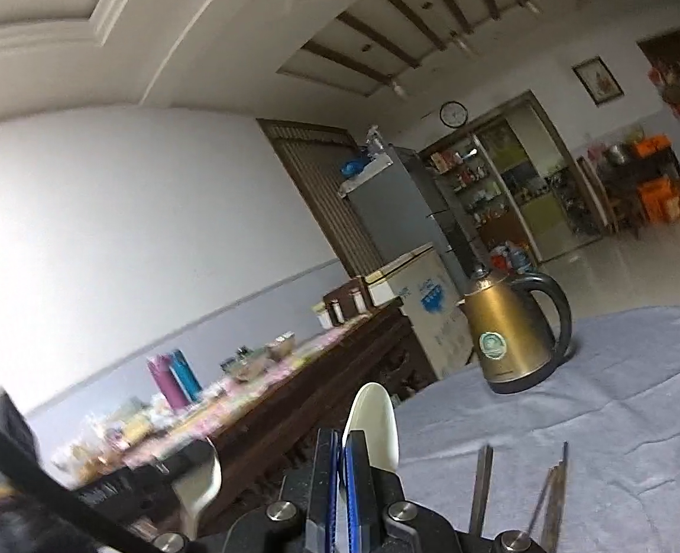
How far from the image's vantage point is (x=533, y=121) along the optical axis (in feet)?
13.363

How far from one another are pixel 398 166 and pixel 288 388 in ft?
9.060

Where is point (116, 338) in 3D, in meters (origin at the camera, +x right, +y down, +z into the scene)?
(-1.001, 0.236, 1.394)

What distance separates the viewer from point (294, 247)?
262.1 cm

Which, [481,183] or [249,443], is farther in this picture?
[481,183]

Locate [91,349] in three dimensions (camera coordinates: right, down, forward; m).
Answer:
(-1.074, 0.264, 1.284)

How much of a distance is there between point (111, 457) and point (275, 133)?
2937 mm

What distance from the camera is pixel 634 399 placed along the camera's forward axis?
1.166 feet

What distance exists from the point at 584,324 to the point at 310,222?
2424 millimetres

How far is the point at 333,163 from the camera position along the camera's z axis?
3.694 metres

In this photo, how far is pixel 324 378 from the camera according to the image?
0.824 meters

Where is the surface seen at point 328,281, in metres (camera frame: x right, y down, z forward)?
(-0.086, 0.038, 2.729)

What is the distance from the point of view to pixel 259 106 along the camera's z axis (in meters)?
3.005

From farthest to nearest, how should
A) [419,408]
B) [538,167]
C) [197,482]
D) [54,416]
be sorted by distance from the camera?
[538,167], [54,416], [419,408], [197,482]

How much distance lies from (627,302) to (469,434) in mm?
2123

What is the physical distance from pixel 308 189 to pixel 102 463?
2.599 m

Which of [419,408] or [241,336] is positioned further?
[241,336]

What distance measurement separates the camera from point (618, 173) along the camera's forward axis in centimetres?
299.0

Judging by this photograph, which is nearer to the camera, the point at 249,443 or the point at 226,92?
the point at 249,443

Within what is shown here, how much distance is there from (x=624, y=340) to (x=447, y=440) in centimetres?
38.4

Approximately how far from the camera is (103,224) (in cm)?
157.2

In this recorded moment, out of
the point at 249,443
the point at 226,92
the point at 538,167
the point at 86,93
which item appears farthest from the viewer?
the point at 538,167

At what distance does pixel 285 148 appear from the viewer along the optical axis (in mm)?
3157
